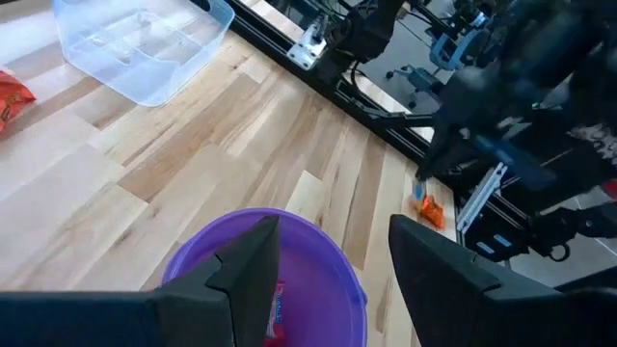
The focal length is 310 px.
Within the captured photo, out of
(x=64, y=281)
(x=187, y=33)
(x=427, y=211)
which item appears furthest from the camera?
(x=427, y=211)

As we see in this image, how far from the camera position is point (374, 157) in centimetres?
58.1

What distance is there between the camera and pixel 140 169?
1.101 feet

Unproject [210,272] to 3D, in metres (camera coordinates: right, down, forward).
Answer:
(-0.021, 0.020, 0.065)

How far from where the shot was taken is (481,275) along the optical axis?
0.064 meters

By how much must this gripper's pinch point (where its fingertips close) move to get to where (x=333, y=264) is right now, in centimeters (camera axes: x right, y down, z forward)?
(1.0, 5.8, 16.3)

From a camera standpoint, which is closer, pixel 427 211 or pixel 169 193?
pixel 169 193

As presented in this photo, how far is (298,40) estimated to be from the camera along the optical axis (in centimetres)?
63.3

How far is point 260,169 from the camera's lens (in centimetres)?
42.3

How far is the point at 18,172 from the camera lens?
0.903 ft

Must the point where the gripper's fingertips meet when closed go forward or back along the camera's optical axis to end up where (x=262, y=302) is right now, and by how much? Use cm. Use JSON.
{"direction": "back", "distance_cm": 2.8}

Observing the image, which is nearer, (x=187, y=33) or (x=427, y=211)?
(x=187, y=33)

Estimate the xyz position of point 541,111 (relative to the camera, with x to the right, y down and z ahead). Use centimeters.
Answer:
(39.1, -11.0, 52.3)

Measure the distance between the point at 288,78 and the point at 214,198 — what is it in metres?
0.307

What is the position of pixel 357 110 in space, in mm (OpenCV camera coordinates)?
(91, -128, 610)

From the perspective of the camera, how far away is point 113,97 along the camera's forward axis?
14.40 inches

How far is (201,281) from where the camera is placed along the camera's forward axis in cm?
6.1

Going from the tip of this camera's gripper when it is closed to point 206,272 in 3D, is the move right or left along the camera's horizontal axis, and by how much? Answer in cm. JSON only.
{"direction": "left", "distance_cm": 3.2}

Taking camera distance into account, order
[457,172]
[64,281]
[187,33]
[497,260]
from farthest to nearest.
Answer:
1. [497,260]
2. [457,172]
3. [187,33]
4. [64,281]

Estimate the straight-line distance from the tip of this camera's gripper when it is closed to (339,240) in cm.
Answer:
32.6

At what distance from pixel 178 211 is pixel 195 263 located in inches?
5.37

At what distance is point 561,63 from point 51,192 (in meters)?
0.478

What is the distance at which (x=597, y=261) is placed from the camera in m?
2.622

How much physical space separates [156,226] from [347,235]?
0.804ft

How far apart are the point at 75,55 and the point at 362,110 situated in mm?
452

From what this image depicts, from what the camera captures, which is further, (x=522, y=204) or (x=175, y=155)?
(x=522, y=204)

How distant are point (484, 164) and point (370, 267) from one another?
358 millimetres
